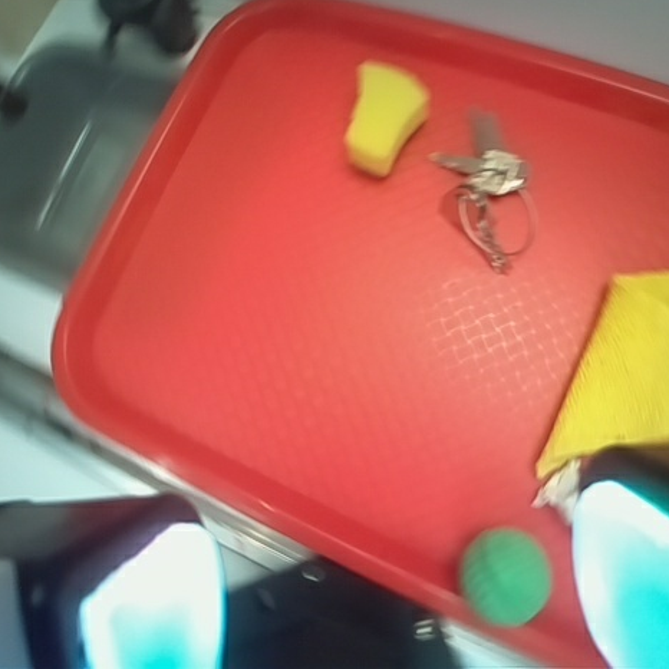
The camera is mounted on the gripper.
Horizontally in the image, the yellow cloth located at (651, 382) is, relative to the green ball, to the right.
The translation of the green ball located at (504, 564) that puts it where the yellow sponge located at (392, 102) is, in camera coordinates, is 4.8 centimetres to the left, 21.7 centimetres up and 5.0 centimetres forward.
In image terms, the vertical direction the green ball must move to reach the yellow cloth located at (651, 382) is up.
The answer for where the red tray located at (284, 328) is vertically in the image relative to the green ball is up.
Left/right direction to push the red tray located at (284, 328) to the yellow cloth located at (651, 382): right.
